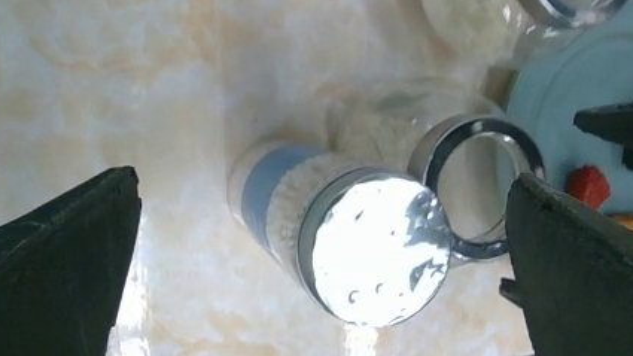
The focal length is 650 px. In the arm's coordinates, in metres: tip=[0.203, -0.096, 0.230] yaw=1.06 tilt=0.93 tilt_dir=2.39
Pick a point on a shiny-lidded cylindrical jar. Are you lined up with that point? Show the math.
Shiny-lidded cylindrical jar: at (371, 248)
Where the gripper would land if lowered straight down: (190, 149)
Error right in the image ≈ 0.044 m
Error up in the image ≈ -0.029 m
Image right, in the arm's axes = (cos(yaw), sin(yaw)) = (cos(1.06), sin(1.06)) = (0.489, 0.872)
Image up, in the arm's axes = (-sin(yaw), cos(yaw)) = (-0.872, 0.489)
Move = error right · image right + error up · image up = 0.044 · (0.489, 0.872) + (-0.029) · (-0.872, 0.489) = (0.047, 0.024) m
Goal = tip + move = (0.203, -0.096) + (0.047, 0.024) = (0.250, -0.072) m
Distance to move = √(0.047² + 0.024²) = 0.053 m
Lined up (within 0.02 m)? 0.053 ≥ 0.02, so no
